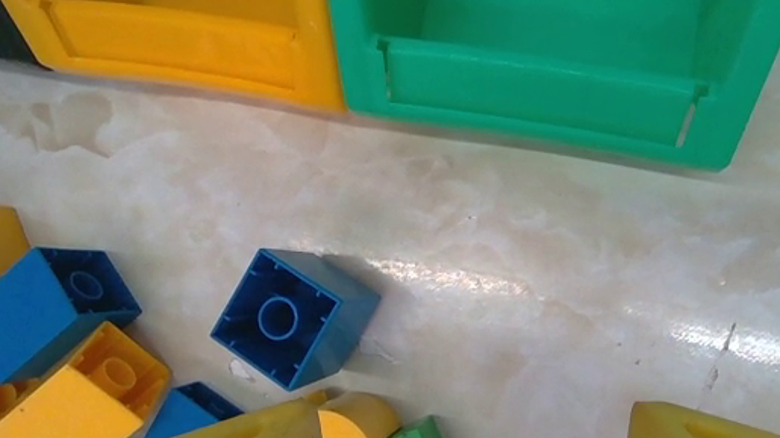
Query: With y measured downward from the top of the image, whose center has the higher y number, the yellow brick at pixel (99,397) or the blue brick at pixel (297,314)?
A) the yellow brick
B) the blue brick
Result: A)
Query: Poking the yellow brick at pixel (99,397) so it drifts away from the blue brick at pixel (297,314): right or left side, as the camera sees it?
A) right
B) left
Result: A)
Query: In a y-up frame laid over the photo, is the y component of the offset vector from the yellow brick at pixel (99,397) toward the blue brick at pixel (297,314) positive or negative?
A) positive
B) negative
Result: A)
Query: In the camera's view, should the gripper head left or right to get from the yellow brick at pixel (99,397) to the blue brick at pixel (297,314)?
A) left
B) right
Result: B)
